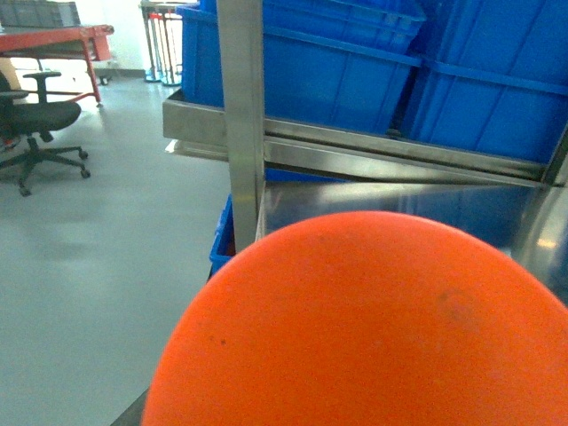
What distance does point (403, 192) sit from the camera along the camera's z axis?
0.660m

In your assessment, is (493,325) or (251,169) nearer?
(493,325)

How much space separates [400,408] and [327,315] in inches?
0.78

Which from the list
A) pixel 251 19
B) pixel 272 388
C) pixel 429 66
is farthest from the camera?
pixel 429 66

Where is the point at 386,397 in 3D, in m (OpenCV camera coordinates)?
(0.017, 0.031, 0.062)

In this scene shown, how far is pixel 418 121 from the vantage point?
2.392ft

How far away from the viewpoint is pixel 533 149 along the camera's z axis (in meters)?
0.740

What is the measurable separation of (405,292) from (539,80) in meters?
0.797

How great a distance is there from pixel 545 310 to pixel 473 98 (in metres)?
0.736

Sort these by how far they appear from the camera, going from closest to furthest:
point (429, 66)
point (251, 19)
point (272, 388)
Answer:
point (272, 388), point (251, 19), point (429, 66)

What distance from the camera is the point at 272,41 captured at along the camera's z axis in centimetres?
68.4

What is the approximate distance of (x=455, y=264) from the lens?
0.236ft

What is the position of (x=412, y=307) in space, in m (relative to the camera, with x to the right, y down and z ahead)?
(0.023, 0.016, 0.067)

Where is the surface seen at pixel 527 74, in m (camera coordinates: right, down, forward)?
(0.444, -0.275, 0.662)

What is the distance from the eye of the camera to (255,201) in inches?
27.91

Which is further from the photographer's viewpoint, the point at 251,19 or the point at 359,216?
the point at 251,19

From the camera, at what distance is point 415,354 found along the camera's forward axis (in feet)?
0.209

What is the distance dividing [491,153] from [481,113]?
95 millimetres

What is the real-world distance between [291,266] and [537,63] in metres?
0.796

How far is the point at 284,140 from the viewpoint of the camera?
0.679 metres

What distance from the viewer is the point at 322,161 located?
26.98 inches

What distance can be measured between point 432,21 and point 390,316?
31.42 inches

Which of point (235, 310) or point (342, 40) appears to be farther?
point (342, 40)
